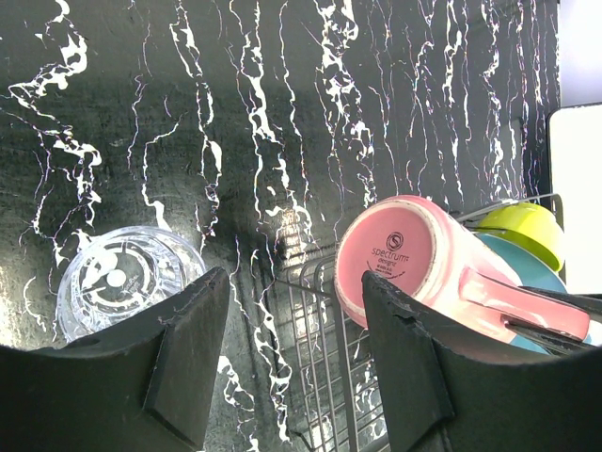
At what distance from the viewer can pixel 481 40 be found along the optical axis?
0.571 metres

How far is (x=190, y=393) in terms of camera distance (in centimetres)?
9.6

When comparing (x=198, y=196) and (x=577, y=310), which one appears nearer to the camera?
(x=577, y=310)

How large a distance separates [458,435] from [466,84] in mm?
590

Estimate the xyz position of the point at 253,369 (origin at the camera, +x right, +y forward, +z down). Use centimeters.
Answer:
(-4.8, 35.9, 13.7)

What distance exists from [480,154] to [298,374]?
43.8 centimetres

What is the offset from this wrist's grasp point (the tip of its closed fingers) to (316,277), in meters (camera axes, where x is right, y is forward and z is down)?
(0.017, 0.236, 0.031)

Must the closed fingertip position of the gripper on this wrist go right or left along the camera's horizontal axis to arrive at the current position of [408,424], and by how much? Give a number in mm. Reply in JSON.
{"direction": "right", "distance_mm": 28}

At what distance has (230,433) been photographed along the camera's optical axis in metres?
0.347

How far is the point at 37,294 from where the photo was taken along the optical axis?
0.846 feet

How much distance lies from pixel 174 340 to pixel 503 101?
2.273 feet

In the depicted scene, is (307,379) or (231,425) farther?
(307,379)

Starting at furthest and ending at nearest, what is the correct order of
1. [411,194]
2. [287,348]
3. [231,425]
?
[411,194]
[287,348]
[231,425]

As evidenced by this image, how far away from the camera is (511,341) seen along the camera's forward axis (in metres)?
0.221

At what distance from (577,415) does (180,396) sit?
7.9cm

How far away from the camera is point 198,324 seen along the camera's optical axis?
10.2 cm

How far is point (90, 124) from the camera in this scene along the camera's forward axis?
274 mm

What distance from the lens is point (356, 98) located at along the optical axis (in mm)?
425

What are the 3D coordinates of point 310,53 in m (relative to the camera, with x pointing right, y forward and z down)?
(0.009, 0.386, -0.186)

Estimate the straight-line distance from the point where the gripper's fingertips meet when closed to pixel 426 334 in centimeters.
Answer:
7.3

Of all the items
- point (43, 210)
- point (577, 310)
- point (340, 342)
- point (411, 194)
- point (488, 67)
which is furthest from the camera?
point (488, 67)

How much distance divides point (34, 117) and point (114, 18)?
0.322 feet

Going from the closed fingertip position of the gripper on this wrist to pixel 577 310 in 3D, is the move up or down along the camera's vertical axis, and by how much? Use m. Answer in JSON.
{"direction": "down", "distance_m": 0.026}

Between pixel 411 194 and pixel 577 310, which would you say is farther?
pixel 411 194

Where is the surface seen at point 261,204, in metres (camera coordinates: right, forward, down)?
(-0.040, 0.358, -0.024)

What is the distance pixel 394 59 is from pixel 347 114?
114mm

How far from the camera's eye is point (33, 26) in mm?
252
